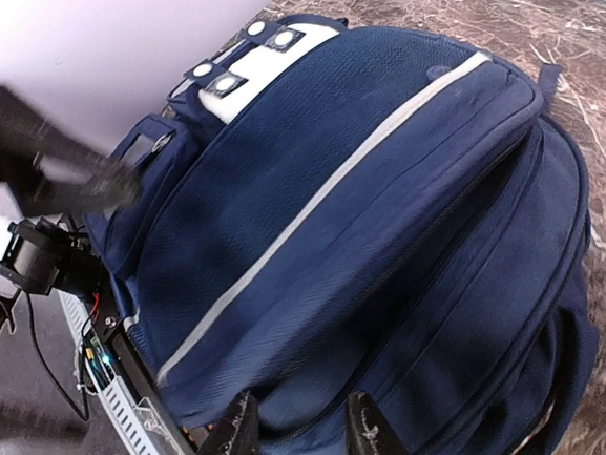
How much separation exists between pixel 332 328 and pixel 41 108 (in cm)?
58.6

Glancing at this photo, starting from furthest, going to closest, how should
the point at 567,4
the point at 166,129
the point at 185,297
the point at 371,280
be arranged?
the point at 567,4
the point at 166,129
the point at 185,297
the point at 371,280

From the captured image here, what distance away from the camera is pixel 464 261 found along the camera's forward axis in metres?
0.135

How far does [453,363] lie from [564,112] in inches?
12.42

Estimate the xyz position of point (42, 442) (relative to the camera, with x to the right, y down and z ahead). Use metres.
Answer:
(-0.394, 0.328, 0.377)

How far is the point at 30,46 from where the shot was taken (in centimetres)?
38.7

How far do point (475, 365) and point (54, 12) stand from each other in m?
0.635

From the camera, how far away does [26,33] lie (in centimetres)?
37.1

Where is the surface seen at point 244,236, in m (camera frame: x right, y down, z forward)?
(-0.028, 0.005, 0.172)

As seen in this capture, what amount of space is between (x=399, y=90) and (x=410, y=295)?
101 mm

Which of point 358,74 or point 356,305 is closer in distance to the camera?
point 356,305

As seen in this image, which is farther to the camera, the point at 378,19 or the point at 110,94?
the point at 110,94

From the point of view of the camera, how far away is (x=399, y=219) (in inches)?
4.89

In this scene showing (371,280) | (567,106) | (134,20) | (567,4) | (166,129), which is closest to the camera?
(371,280)

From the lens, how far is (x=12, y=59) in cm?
37.5

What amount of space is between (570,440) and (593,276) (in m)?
0.132

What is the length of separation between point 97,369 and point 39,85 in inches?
17.07

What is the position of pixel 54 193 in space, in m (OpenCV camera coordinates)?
(-0.108, -0.014, 0.130)

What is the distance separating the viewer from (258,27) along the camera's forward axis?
272 millimetres

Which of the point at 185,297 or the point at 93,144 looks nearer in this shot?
the point at 185,297

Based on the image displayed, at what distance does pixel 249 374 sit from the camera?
0.122 m

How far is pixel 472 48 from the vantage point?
6.45 inches

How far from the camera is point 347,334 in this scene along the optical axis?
14.0 cm
